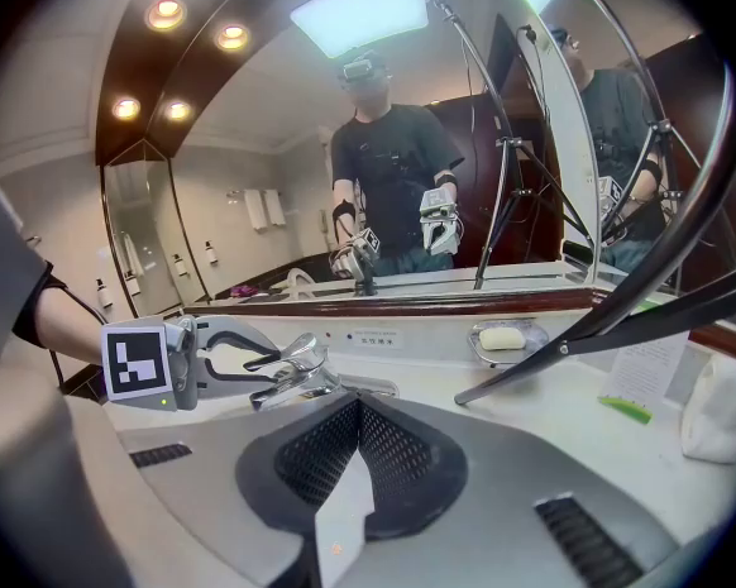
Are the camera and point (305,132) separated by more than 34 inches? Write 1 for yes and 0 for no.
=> 1
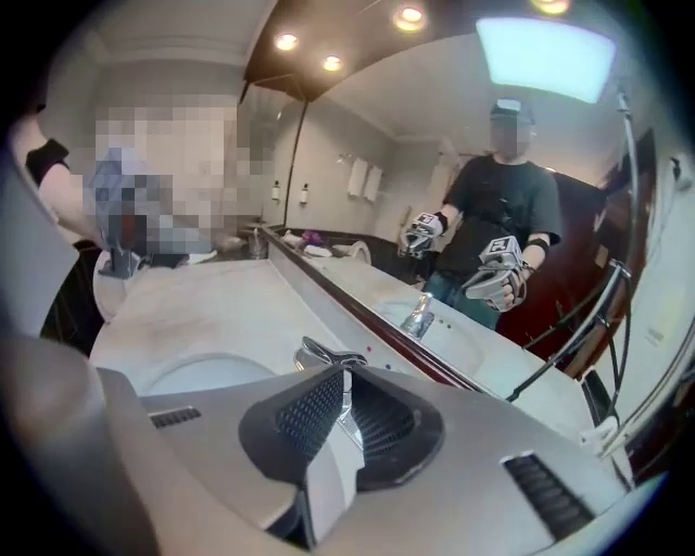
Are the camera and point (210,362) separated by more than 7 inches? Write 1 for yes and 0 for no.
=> 1
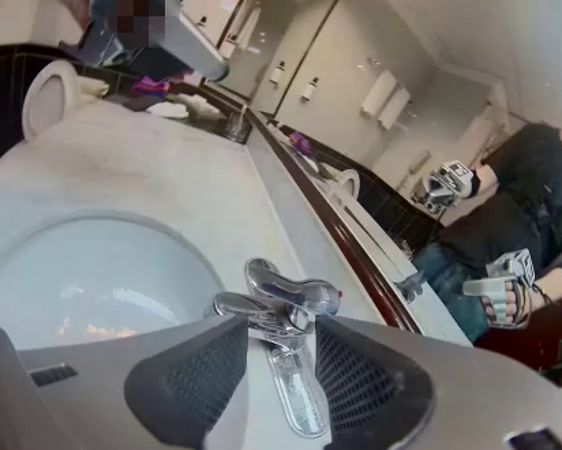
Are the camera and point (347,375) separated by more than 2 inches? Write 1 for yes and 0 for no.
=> 1
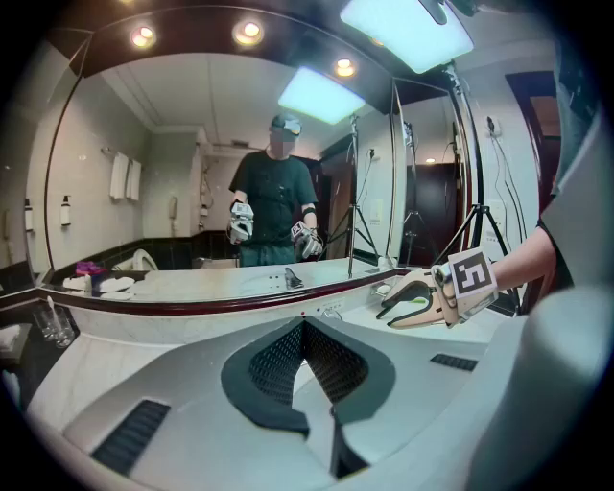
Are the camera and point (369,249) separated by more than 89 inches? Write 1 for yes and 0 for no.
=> 0
